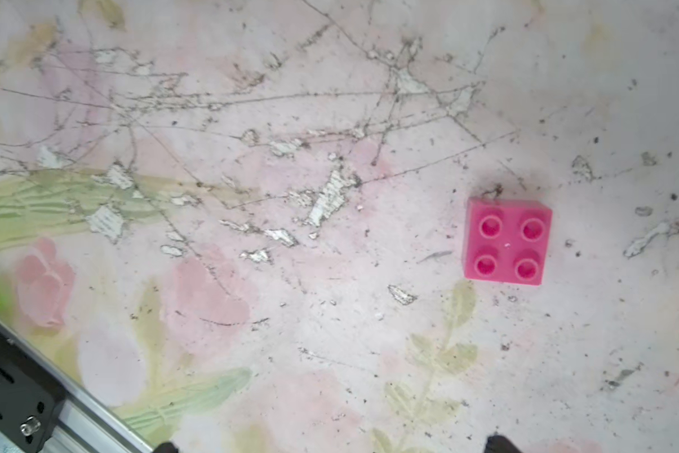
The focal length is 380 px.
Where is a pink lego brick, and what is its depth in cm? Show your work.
Position in the image: (507, 241)
Opposite edges: (503, 282), (510, 200)
Size in pixels = √((510 - 503)² + (282 - 200)²) = 82 px
True size ≈ 3.3 cm
Distance = focal length × true size / size in pixels = 380 × 3.3 / 82 = 15.3 cm
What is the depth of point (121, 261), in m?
0.245
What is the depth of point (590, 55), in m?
0.155
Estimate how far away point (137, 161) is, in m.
0.224
